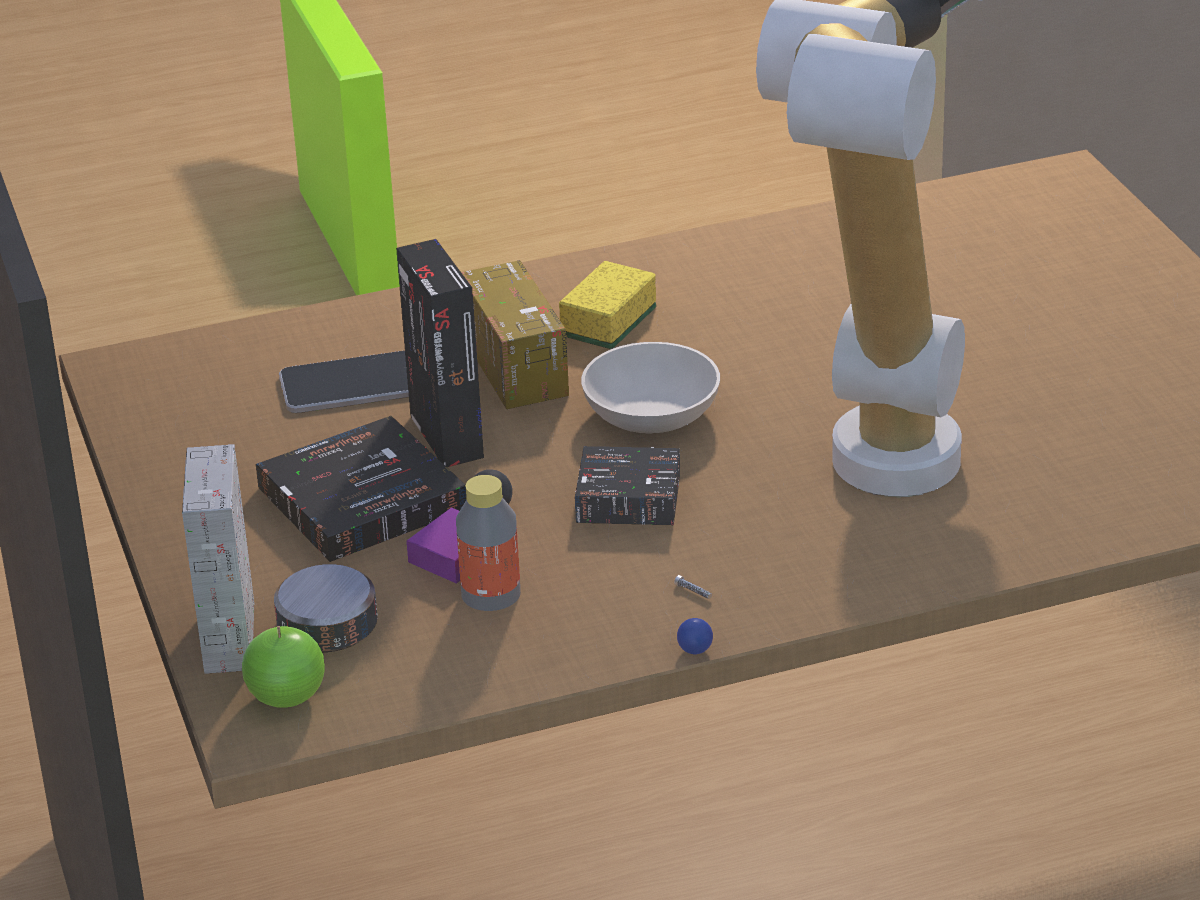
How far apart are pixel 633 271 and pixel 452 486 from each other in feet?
1.262

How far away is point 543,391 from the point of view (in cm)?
275.1

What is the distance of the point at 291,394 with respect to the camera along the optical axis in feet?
9.081

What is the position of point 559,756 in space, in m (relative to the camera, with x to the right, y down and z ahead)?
(-0.045, 0.342, 3.267)

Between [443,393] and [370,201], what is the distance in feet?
4.703

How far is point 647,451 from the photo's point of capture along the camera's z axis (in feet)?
8.625

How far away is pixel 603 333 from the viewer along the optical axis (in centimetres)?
282.4

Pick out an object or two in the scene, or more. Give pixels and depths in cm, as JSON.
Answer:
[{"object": "phone", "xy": [344, 382], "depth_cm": 278.2}]

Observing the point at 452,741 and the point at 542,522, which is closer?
the point at 452,741

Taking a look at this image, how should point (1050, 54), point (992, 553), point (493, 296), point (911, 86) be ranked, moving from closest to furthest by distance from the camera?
point (911, 86), point (992, 553), point (493, 296), point (1050, 54)

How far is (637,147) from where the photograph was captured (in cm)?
446.3

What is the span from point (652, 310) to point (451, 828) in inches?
25.70

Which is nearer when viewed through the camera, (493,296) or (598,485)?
(598,485)

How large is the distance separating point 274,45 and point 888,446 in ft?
7.974

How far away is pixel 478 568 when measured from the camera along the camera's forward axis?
8.082ft

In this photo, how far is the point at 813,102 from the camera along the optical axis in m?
2.293

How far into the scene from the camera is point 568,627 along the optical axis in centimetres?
246.4

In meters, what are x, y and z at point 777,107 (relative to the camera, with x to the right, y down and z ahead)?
(0.276, -0.533, 4.557)
